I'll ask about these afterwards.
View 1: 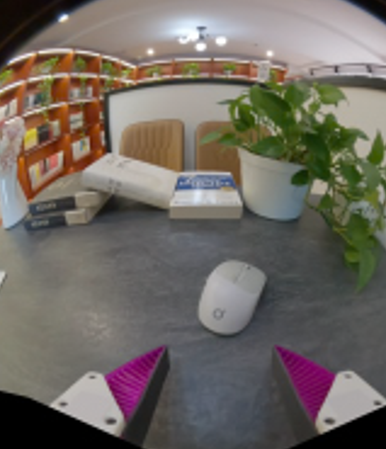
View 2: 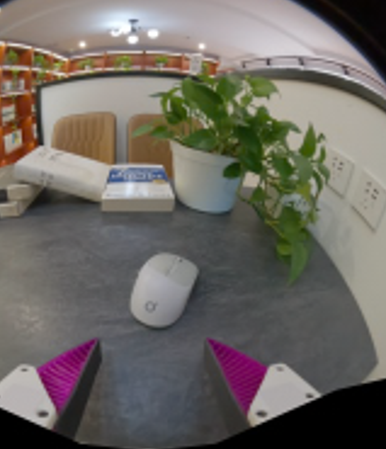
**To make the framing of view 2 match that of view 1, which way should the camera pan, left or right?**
left

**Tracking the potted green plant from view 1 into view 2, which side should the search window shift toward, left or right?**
left

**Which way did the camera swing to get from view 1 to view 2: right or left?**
right

